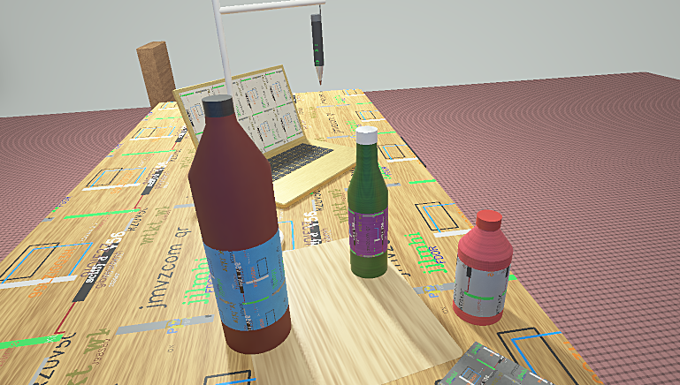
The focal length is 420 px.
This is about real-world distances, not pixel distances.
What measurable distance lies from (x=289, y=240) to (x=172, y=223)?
25.1cm

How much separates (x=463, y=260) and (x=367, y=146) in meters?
0.197

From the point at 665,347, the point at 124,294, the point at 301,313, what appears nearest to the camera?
the point at 301,313

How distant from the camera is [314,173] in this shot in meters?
1.003

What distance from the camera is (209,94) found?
1.002 metres

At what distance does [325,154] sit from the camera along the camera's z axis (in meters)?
1.109

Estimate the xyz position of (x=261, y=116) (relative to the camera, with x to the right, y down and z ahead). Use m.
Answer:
(-0.206, -0.200, 1.117)

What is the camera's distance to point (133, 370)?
517mm

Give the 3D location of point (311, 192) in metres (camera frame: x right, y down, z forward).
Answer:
(-0.062, -0.001, 0.933)

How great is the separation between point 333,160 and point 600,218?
175.2 centimetres

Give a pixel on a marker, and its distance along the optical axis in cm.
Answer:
(317, 44), 66.8 cm

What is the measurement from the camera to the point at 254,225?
0.456 meters

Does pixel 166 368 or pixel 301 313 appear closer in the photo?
pixel 166 368

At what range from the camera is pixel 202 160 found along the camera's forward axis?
0.432 metres

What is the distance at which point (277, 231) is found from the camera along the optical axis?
49.3 cm

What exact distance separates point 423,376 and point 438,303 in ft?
0.430

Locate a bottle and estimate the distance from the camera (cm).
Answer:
(240,231), 45.1 cm

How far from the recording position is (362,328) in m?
0.559

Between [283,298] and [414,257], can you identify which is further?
[414,257]
